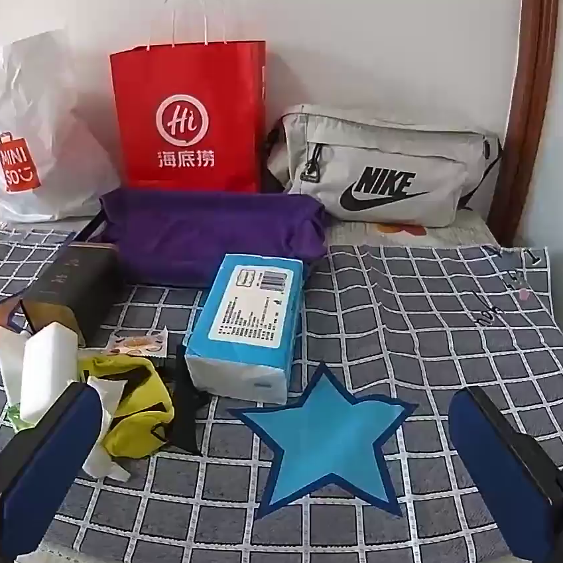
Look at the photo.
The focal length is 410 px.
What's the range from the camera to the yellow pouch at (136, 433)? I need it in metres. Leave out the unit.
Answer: 0.298
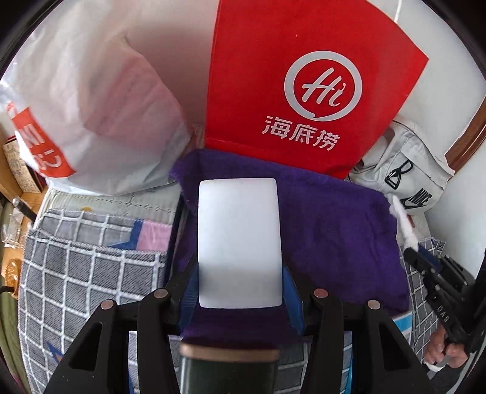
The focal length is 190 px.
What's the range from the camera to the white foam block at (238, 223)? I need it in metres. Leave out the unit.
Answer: 0.105
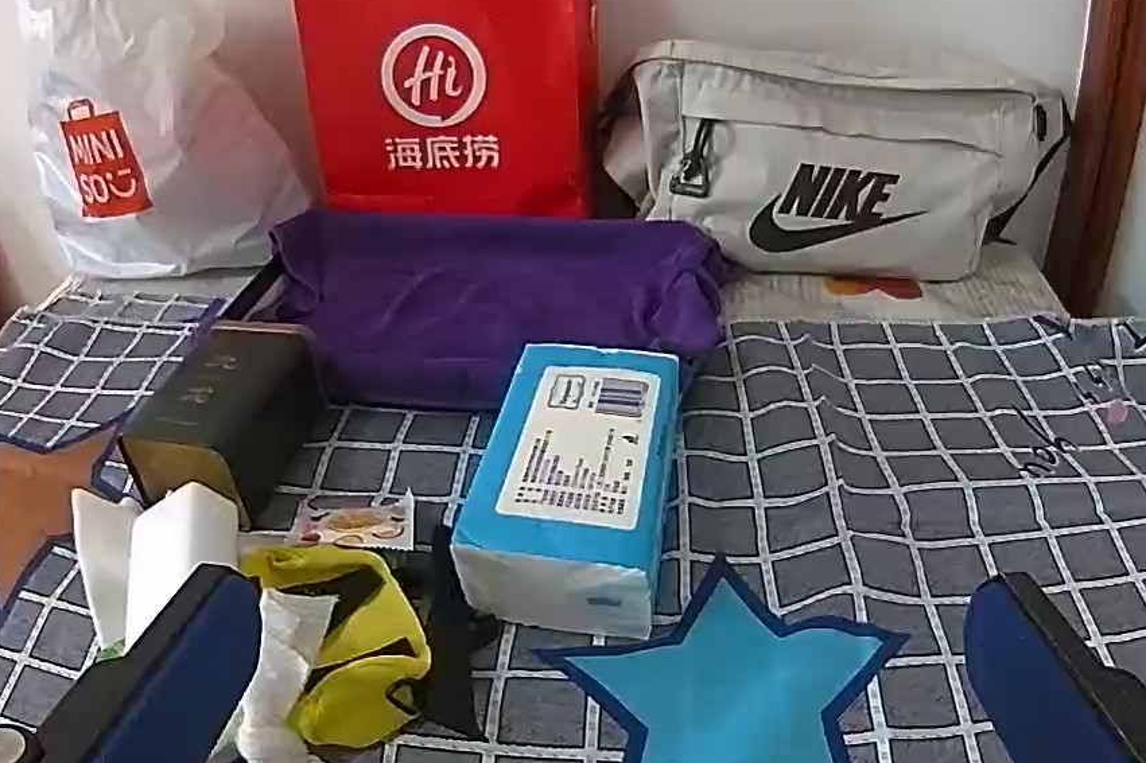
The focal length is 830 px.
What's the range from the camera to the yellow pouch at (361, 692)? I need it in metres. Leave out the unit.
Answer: 0.308
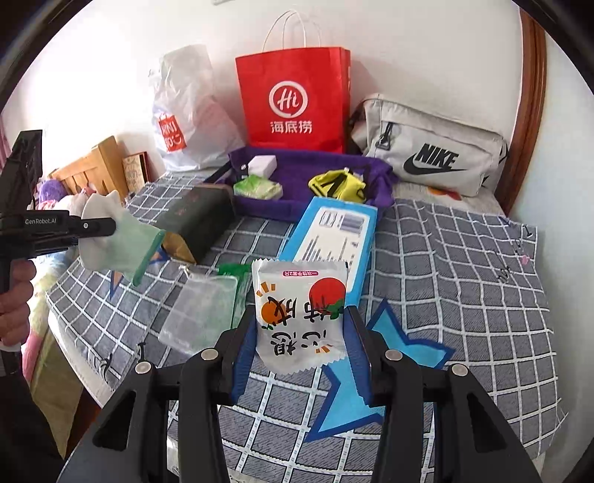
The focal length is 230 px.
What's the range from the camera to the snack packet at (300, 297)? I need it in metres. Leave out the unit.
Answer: 0.107
